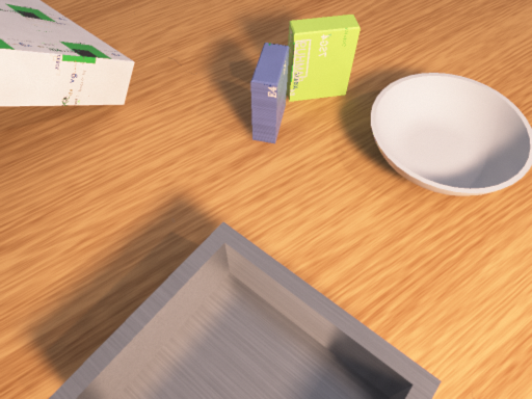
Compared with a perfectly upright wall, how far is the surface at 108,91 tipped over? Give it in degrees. About 0 deg
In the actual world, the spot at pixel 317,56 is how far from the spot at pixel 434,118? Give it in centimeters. About 9.3 centimeters
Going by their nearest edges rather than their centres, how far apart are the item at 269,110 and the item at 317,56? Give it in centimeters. About 0.5 centimeters
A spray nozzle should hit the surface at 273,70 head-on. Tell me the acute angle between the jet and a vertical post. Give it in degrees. About 0 deg
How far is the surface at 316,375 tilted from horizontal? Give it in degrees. About 0 deg
